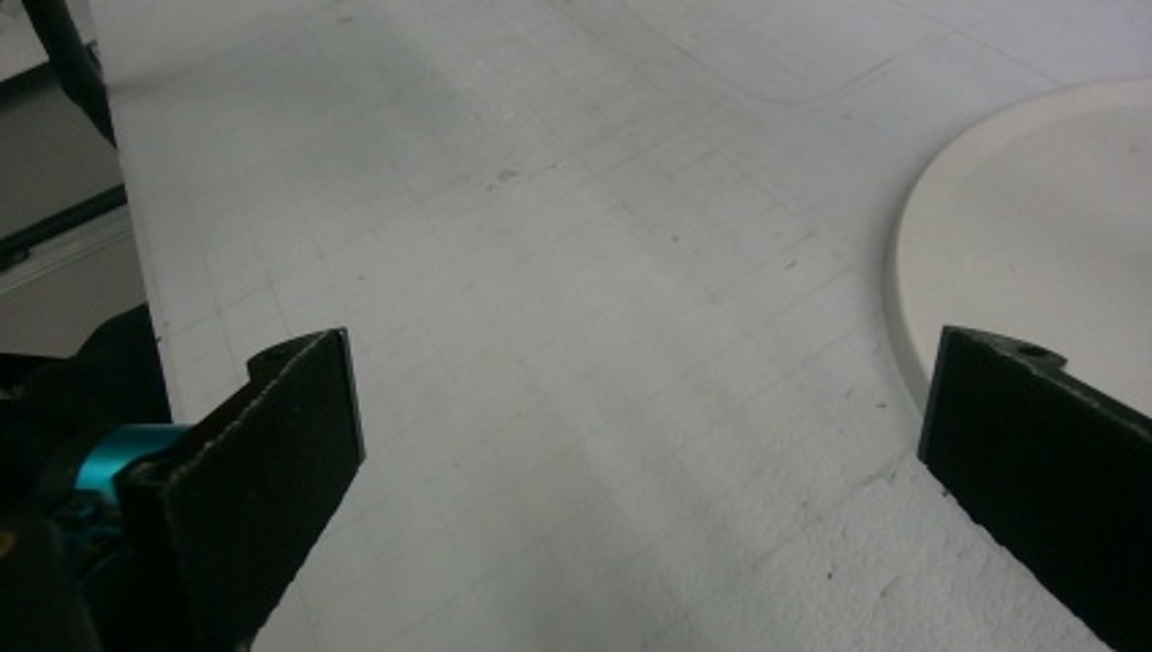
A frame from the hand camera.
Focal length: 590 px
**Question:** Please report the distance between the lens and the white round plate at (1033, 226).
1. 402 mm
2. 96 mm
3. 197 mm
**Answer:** 3. 197 mm

